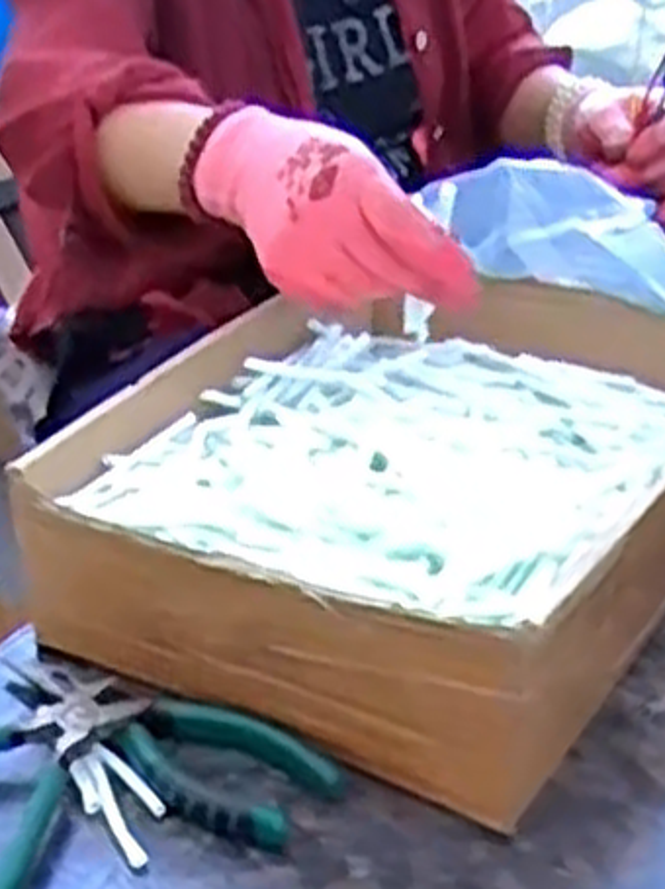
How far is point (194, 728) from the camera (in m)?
0.548
